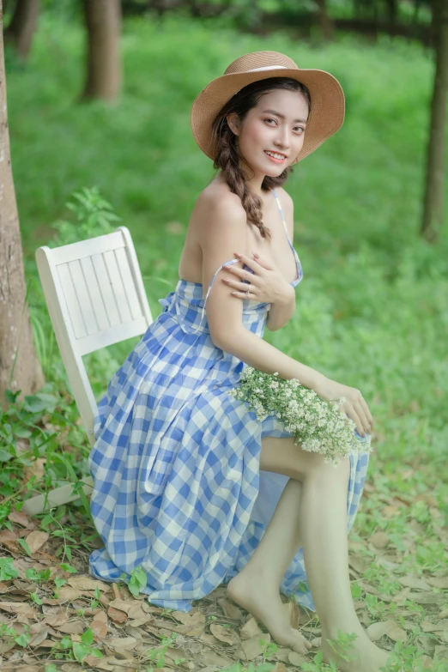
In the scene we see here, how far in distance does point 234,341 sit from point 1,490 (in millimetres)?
1054

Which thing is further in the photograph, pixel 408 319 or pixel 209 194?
pixel 408 319

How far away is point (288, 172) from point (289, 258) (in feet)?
1.00

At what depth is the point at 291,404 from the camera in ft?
7.08

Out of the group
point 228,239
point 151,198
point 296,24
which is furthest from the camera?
point 296,24

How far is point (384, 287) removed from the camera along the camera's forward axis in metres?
5.23

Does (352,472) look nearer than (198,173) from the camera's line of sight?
Yes

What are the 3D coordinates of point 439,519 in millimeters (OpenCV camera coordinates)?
(897, 764, 3148)

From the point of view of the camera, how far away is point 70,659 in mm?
2107

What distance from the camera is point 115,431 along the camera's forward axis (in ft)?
8.05

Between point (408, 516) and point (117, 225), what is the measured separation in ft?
10.4

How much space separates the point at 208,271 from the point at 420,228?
4152mm

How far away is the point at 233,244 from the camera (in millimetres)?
2271

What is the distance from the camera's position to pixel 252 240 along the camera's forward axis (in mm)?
2365

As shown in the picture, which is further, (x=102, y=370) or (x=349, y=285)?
(x=349, y=285)

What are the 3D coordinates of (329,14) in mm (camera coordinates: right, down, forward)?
(1742, -5290, 12445)

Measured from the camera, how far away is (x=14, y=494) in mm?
2641

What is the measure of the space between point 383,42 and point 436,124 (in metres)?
6.76

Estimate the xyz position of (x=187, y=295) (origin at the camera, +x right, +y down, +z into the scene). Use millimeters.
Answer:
(-119, -131, 2465)

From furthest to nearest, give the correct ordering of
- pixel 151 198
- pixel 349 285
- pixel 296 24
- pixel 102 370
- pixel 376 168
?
1. pixel 296 24
2. pixel 376 168
3. pixel 151 198
4. pixel 349 285
5. pixel 102 370

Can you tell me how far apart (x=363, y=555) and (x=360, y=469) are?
63cm

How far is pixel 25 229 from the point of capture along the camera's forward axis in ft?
17.2

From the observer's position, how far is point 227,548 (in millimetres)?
2377
